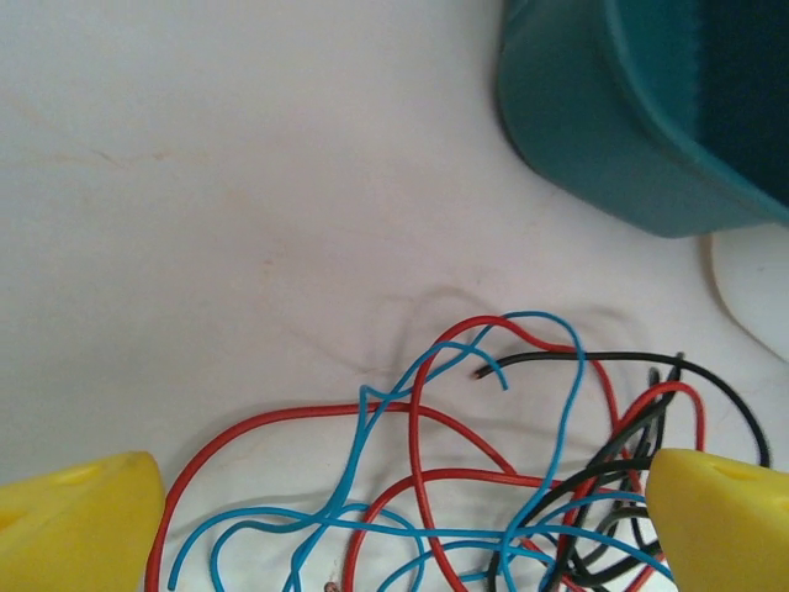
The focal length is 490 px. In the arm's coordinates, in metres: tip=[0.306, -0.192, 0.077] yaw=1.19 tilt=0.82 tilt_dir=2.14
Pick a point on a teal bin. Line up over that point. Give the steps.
Teal bin: at (645, 105)
Spot straight below the gripper: (295, 446)
Gap right in the picture: about 0.086 m
Gap up in the picture: about 0.101 m
Picture right, in the arm's axes = (cos(yaw), sin(yaw)) = (cos(1.19), sin(1.19)) = (0.372, 0.928)
Picture up, in the arm's axes = (-sin(yaw), cos(yaw)) = (-0.928, 0.372)
Move = gap right * picture right + gap up * picture up = 0.086 * (0.372, 0.928) + 0.101 * (-0.928, 0.372) = (-0.062, 0.117) m
Target = tip + move = (0.306, -0.192) + (-0.062, 0.117) = (0.244, -0.075) m
Distance to move = sqrt((-0.062)^2 + 0.117^2) = 0.132 m
Lined up already (within 0.02 m)? 0.132 >= 0.02, so no
